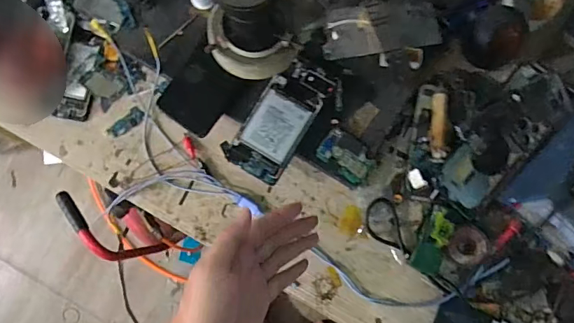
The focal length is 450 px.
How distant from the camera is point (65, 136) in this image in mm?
598

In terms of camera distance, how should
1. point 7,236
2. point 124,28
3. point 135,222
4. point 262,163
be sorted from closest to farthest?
1. point 262,163
2. point 124,28
3. point 135,222
4. point 7,236

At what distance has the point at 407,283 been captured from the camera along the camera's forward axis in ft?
1.861

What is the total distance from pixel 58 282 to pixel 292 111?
1065 millimetres

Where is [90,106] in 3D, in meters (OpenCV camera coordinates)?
(-0.265, -0.074, 0.603)

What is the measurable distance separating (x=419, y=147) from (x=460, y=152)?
51 mm

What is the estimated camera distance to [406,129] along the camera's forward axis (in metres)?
0.589

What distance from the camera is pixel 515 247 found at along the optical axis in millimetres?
546

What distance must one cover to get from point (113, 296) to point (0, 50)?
0.885 metres

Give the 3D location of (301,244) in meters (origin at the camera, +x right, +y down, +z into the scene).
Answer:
(0.015, 0.088, 0.473)

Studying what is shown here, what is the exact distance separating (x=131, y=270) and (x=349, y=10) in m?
1.034

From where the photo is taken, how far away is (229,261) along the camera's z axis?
378mm

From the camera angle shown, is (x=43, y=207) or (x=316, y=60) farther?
(x=43, y=207)

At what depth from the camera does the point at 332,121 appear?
1.867 ft

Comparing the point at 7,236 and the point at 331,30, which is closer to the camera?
the point at 331,30

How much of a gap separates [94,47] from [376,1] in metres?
0.386

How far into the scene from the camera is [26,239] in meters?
1.344

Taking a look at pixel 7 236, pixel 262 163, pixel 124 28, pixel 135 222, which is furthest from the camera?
pixel 7 236

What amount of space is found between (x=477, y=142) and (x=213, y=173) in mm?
335

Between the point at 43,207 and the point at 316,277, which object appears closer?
the point at 316,277

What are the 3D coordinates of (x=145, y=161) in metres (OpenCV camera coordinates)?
(-0.186, 0.000, 0.589)

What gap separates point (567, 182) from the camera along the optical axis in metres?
0.443

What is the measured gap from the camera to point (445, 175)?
542 millimetres
